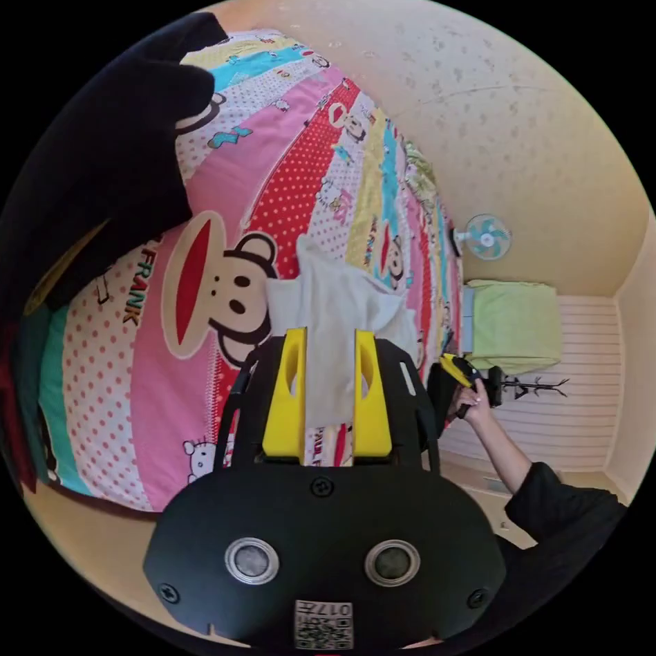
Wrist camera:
**Question:** Who is nearer to the camera, point [441, 322] or point [484, 364]?
**Answer:** Point [441, 322] is closer to the camera.

**Question:** Please determine how far apart point [441, 322] and point [260, 222] are. I need it in cm.
**Answer:** About 86.8 cm.

**Question:** Please estimate how far point [455, 265] lies from point [330, 204]. I need it in cm.
**Answer:** That's roughly 120.6 cm.

**Question:** Please tell me the depth of point [455, 265] as seen from the camera. I need it in cm.
**Answer:** It's about 114.8 cm away.

**Question:** Judge whether point [330, 204] lies more than 30 cm away from the camera. Write 1 for yes and 0 for no.
**Answer:** 1

**Question:** In this photo, does point [226, 368] lie less than 9 cm from the point the shot was taken from? Write 1 for yes and 0 for no.
**Answer:** 0

**Question:** What is the depth value of point [183, 216] in cm?
**Answer:** 16.8 cm from the camera.

**Question:** What distance is point [260, 222] from the camera at in cm?
**Answer:** Somewhere near 25.8 cm.

